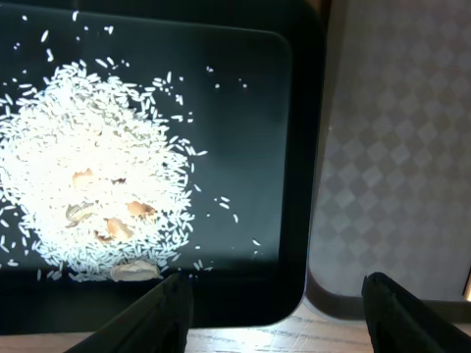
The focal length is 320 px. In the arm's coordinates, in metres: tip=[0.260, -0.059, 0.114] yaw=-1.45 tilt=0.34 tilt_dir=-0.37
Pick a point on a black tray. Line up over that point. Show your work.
Black tray: at (254, 38)
Going straight down, the gripper lands at: (243, 199)
Gap right in the image ≈ 0.007 m
Gap up in the image ≈ 0.102 m
Image right, in the arm's axes = (cos(yaw), sin(yaw)) = (cos(-1.45), sin(-1.45)) = (0.121, -0.993)
Image up, in the arm's axes = (-sin(yaw), cos(yaw)) = (0.993, 0.121)
Move = gap right · image right + gap up · image up = 0.007 · (0.121, -0.993) + 0.102 · (0.993, 0.121) = (0.102, 0.005) m
New position = tip + move = (0.260, -0.059) + (0.102, 0.005) = (0.362, -0.054) m
Length of the move = √(0.102² + 0.005²) = 0.102 m
Lined up to begin with (within 0.02 m)? 0.102 ≥ 0.02, so no
